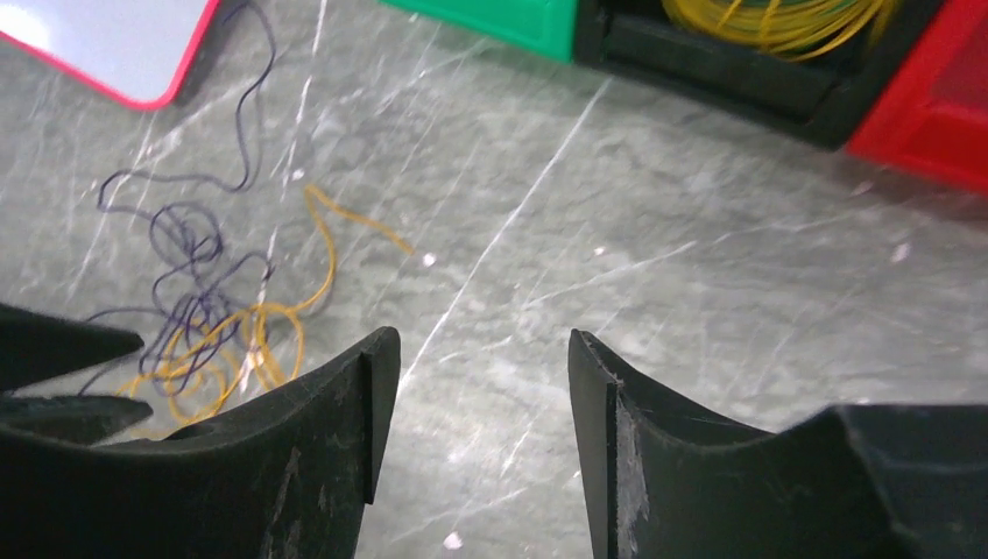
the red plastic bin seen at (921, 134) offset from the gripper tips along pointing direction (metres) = 0.07
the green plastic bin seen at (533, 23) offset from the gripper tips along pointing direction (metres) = 0.16
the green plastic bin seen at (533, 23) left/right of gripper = right
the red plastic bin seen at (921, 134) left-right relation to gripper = right
